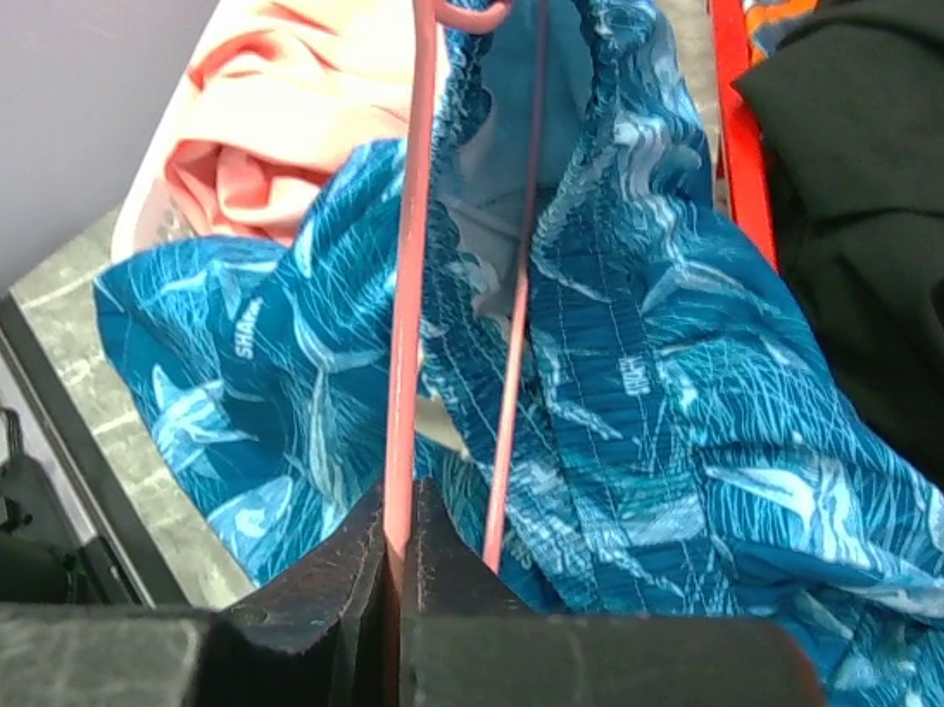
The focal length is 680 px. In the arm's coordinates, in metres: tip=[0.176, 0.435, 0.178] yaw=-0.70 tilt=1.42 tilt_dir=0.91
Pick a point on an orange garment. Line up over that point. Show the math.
Orange garment: pixel (308, 78)
Where the gripper would land: (475, 586)
Offset right in the picture ≈ -0.084 m
Offset up in the picture ≈ 0.284 m
Picture right, in the arm's axes = (cos(yaw), sin(yaw)) = (cos(-0.70), sin(-0.70)) = (0.765, -0.644)
Picture up, in the arm's axes = (-sin(yaw), cos(yaw)) = (0.644, 0.765)
Move = offset right × picture right + offset up × picture up = -0.084 × (0.765, -0.644) + 0.284 × (0.644, 0.765) = (0.119, 0.271) m
Goal = tip + move = (0.176, 0.435) + (0.119, 0.271) = (0.295, 0.706) m
Length of the move = √(0.119² + 0.271²) = 0.296 m
Lined up before moving (within 0.02 m)? 0.296 ≥ 0.02, so no
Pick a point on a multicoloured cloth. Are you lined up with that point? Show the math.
Multicoloured cloth: pixel (699, 475)
Where the gripper would land: (475, 586)
Offset right in the picture ≈ 0.072 m
Offset up in the picture ≈ 0.031 m
Picture right, in the arm's axes = (cos(yaw), sin(yaw)) = (cos(-0.70), sin(-0.70)) = (0.765, -0.644)
Picture up, in the arm's axes = (-sin(yaw), cos(yaw)) = (0.644, 0.765)
Move = offset right × picture right + offset up × picture up = 0.072 × (0.765, -0.644) + 0.031 × (0.644, 0.765) = (0.075, -0.023) m
Goal = tip + move = (0.176, 0.435) + (0.075, -0.023) = (0.251, 0.412) m
Length of the move = √(0.075² + (-0.023)²) = 0.078 m
Lined up (within 0.02 m)? 0.078 ≥ 0.02, so no
